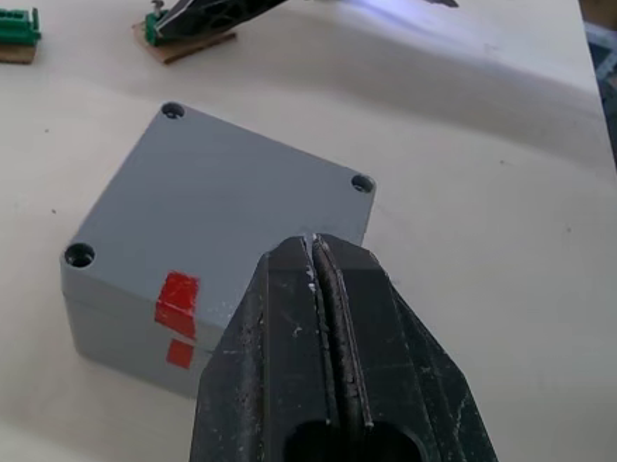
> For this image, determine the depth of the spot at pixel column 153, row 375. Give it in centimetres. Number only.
17.4
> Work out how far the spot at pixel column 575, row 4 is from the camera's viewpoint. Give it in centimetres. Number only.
45.3
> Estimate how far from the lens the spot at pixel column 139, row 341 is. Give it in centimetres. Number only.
15.8
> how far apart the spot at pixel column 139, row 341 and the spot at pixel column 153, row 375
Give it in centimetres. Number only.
2.2
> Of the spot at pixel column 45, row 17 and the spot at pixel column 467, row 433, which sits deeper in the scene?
spot at pixel column 45, row 17
